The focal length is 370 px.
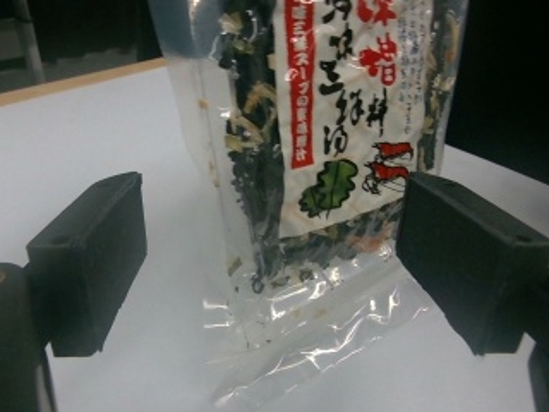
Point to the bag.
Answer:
(297, 146)

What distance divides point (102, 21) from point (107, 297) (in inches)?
99.18

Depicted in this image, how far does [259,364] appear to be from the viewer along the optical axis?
195 mm

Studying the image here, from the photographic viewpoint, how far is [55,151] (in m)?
0.314

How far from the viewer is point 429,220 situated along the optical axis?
0.094 meters

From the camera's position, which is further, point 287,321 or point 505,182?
point 505,182

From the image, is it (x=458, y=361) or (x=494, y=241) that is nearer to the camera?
(x=494, y=241)

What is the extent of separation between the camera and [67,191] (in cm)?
27.7

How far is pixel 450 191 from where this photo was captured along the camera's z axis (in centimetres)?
9.2

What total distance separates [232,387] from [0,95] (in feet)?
1.421

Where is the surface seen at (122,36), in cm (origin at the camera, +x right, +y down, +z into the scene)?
(-95.8, -106.5, 227.3)

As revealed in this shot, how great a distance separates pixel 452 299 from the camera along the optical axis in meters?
0.088

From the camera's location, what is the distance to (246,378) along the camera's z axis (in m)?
0.188

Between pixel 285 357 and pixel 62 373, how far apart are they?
112 millimetres

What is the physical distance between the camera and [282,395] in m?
0.185

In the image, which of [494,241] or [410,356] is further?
[410,356]

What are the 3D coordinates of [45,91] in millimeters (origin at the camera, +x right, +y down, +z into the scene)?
(-284, -141, 440)

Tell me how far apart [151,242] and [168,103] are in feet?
0.753
